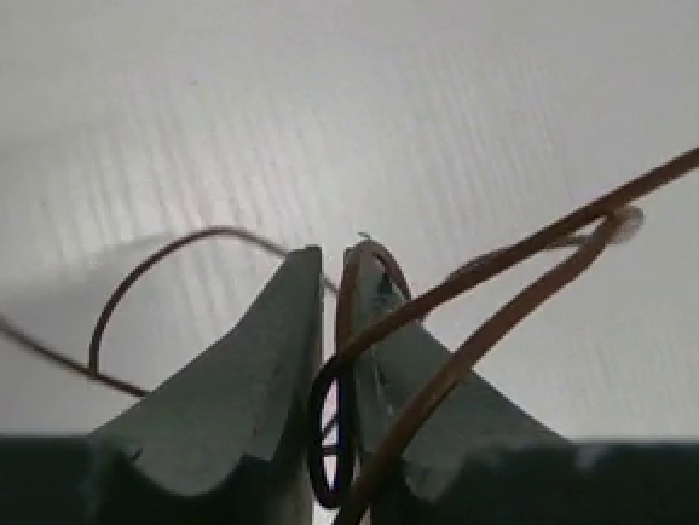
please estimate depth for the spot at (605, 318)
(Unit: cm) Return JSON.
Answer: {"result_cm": 27.3}
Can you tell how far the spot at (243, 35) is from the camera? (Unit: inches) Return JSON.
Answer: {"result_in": 9.2}
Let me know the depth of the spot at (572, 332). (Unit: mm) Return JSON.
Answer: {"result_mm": 268}
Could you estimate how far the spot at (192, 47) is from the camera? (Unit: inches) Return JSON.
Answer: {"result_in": 9.0}
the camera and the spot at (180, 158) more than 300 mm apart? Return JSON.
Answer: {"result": false}
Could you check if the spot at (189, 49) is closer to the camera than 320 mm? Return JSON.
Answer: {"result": true}
